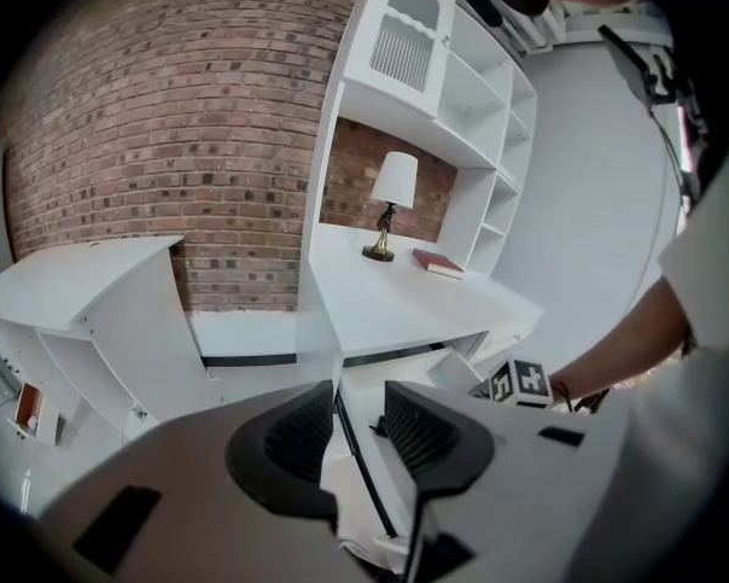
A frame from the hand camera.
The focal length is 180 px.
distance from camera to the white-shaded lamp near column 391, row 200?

I'd say 55.7 cm.

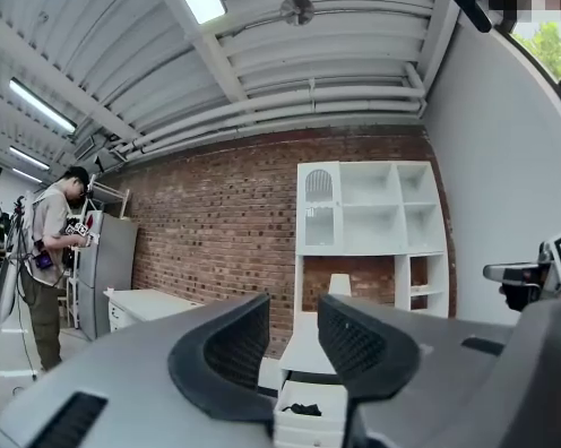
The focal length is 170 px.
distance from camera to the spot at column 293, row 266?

I'd say 138.9 cm.

